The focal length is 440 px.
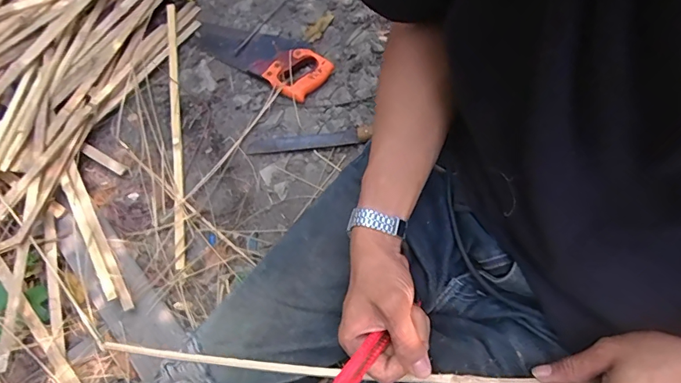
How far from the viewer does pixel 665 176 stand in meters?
0.293

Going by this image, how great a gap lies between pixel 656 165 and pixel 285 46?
2.674 ft

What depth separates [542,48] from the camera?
0.901 ft

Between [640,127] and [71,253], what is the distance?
0.886m

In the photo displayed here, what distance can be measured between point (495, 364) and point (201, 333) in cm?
31.5

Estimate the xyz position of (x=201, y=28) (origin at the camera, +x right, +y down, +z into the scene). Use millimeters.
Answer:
(-313, -367, 1026)

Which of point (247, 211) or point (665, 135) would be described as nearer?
point (665, 135)

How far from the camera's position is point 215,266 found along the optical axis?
818mm

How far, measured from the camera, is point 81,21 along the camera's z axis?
1.000 metres

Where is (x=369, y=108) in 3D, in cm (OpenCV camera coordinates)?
(5.9, -16.5, 89.0)

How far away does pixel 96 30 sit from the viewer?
1.002 m

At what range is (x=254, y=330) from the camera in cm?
48.0

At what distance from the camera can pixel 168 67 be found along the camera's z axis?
983mm

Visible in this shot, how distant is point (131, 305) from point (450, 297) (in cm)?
56.1

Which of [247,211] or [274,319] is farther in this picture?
[247,211]

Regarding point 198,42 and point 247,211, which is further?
point 198,42

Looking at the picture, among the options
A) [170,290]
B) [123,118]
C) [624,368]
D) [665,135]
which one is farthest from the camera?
[123,118]

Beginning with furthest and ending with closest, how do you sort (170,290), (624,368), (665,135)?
(170,290), (624,368), (665,135)

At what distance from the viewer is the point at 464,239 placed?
0.431m

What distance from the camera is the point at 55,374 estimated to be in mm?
733

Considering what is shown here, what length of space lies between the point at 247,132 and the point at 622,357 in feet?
2.422

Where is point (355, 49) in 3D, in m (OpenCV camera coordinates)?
(0.033, -0.306, 0.974)

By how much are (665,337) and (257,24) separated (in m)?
0.933
